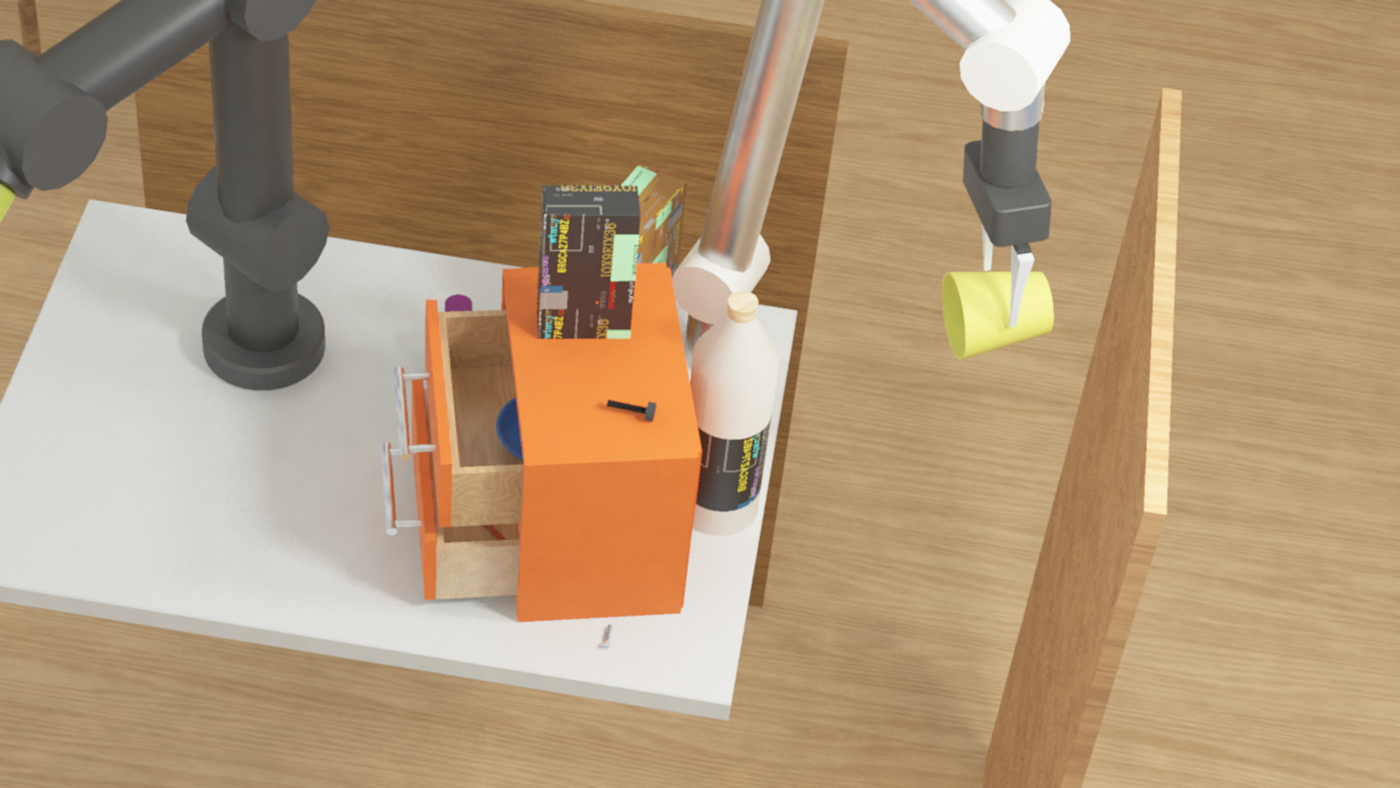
The bolt at column 635, row 408 is how far from the camera? A rough figure will do. Spell it out. Answer: two hundred seventy-two centimetres
Depth ordering question: the point at column 563, row 38 in front of the point at column 1390, row 197 relative to the camera? Answer: yes
Is the bottle at column 732, row 416 set back farther from the camera than the point at column 57, row 199? Answer: no
The point at column 778, row 448 or the cup at column 990, row 311: which one is nearer the camera? Answer: the cup at column 990, row 311
Of the two, the box at column 587, row 261 and the point at column 339, row 224, which one is farther back? Answer: the point at column 339, row 224
What depth does the camera see the point at column 703, row 523 at? A rough figure will do. Spell it out. Answer: two hundred ninety-four centimetres
Tell me the distance from the viewpoint to the point at column 308, row 575. A rough figure will do. Spell it out. Answer: two hundred eighty-seven centimetres
